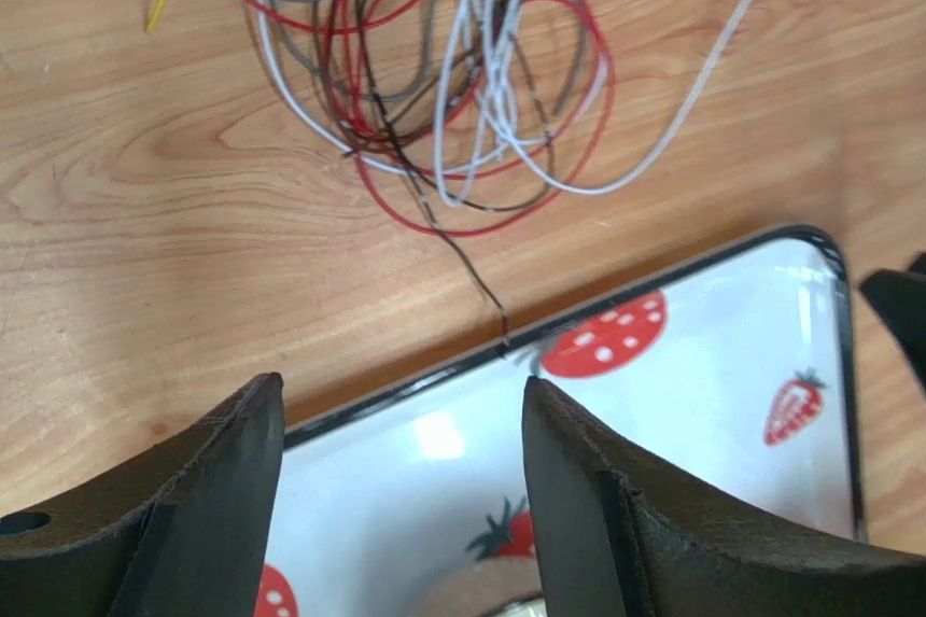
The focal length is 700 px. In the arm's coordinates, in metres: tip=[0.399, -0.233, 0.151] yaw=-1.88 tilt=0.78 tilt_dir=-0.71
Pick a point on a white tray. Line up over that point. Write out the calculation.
White tray: at (403, 479)
Going straight down, the gripper lands at: (287, 302)
Offset right in the image ≈ 0.048 m
Offset up in the image ≈ -0.079 m
Image right, in the arm's axes = (cos(yaw), sin(yaw)) = (cos(-1.88), sin(-1.88)) = (-0.304, -0.953)
Image up, in the arm's axes = (-sin(yaw), cos(yaw)) = (0.953, -0.304)
Move = offset right × image right + offset up × image up = 0.048 × (-0.304, -0.953) + (-0.079) × (0.953, -0.304) = (-0.090, -0.022) m
Goal = tip + move = (0.399, -0.233) + (-0.090, -0.022) = (0.309, -0.255) m
Length of the move = √((-0.090)² + (-0.022)²) = 0.093 m
Lined up to begin with (within 0.02 m)? 0.093 ≥ 0.02, so no
